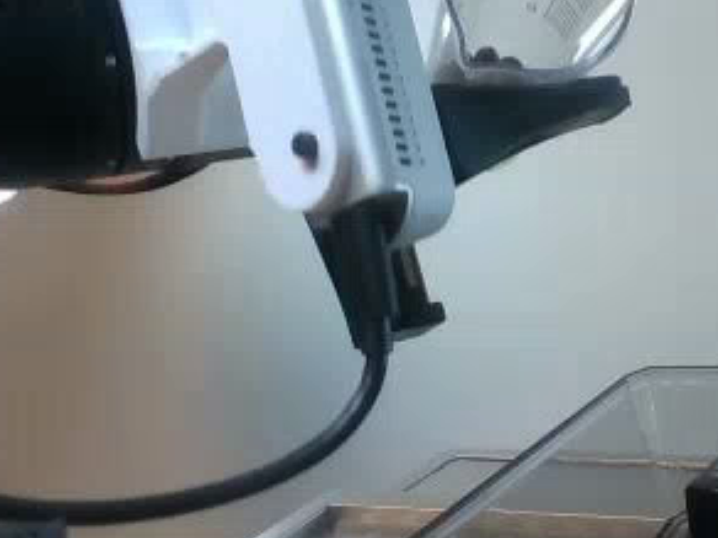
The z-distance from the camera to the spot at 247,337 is 144 cm.
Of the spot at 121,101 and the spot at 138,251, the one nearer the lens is the spot at 121,101.
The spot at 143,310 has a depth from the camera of 150 cm.
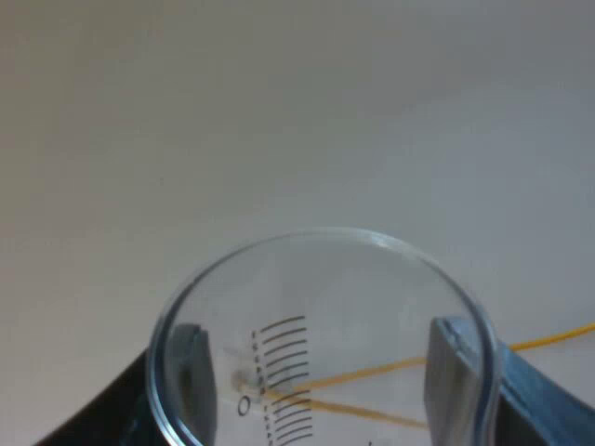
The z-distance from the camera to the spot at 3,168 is 56 cm.
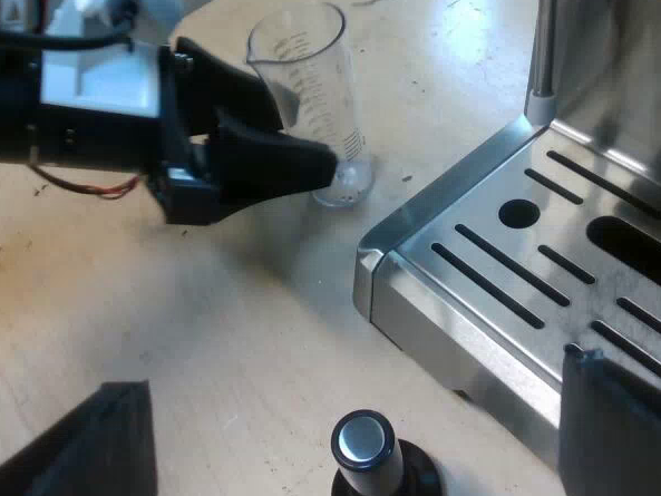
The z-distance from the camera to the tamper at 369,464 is 25 cm.
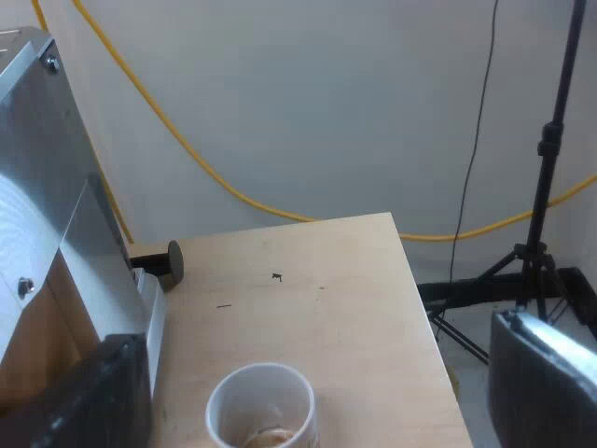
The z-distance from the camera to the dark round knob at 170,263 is 65 cm.
